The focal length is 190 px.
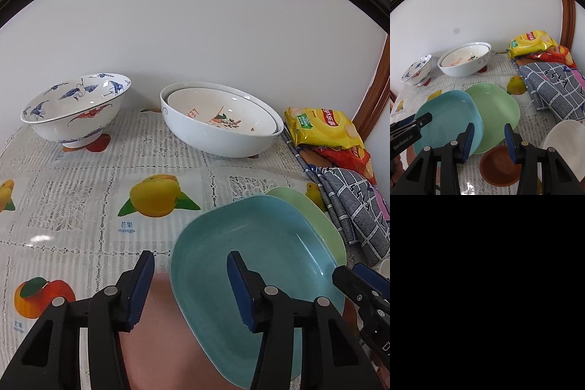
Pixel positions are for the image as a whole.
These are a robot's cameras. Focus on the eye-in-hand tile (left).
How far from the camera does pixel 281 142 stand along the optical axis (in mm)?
354

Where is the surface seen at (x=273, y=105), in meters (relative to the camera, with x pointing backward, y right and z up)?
(-0.390, 0.194, 0.223)

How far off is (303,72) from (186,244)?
0.47 m

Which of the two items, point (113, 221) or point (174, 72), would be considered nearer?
point (113, 221)

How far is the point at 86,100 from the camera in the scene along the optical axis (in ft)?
0.89

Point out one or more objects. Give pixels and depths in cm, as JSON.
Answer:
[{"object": "pink plate", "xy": [160, 336], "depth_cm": 11.5}, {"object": "worktop", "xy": [79, 192], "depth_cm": 19.0}]

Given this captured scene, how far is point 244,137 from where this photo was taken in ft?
0.68

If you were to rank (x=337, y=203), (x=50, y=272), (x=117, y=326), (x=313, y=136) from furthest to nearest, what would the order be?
(x=313, y=136)
(x=337, y=203)
(x=50, y=272)
(x=117, y=326)

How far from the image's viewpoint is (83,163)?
0.724 feet

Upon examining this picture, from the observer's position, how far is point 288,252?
0.15 m

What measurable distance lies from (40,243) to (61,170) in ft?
0.36

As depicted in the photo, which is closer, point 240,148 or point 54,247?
point 54,247

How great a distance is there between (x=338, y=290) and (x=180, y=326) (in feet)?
0.47

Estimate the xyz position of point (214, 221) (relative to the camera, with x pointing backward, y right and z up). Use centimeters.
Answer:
(-13.9, 1.5, -2.0)

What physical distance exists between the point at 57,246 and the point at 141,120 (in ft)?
0.84

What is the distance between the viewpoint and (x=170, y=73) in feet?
1.00

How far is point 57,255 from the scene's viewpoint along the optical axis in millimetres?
140

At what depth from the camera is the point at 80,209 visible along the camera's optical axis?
0.18 metres
